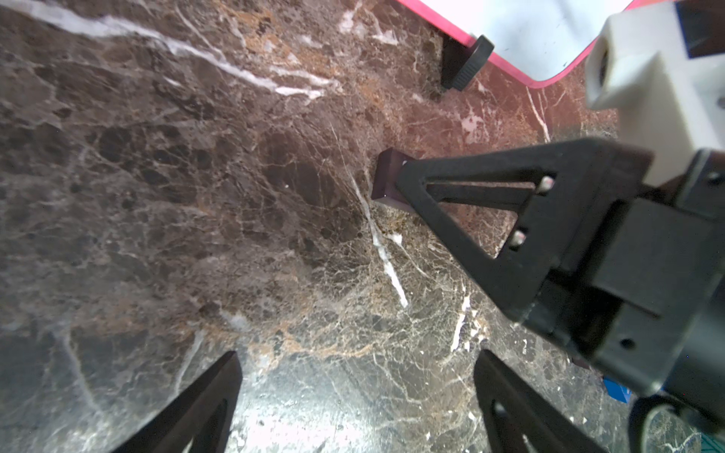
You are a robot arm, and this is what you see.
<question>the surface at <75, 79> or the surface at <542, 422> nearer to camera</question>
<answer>surface at <542, 422></answer>
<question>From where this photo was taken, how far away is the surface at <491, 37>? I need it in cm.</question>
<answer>17.6</answer>
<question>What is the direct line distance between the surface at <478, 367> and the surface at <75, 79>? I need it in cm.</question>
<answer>18.3</answer>
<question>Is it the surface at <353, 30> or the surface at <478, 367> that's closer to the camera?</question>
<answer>surface at <478, 367></answer>
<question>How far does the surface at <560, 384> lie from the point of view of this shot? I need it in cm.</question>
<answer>25.0</answer>
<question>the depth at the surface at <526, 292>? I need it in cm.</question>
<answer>8.8</answer>
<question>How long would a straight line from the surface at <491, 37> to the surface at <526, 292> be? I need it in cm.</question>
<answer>17.1</answer>
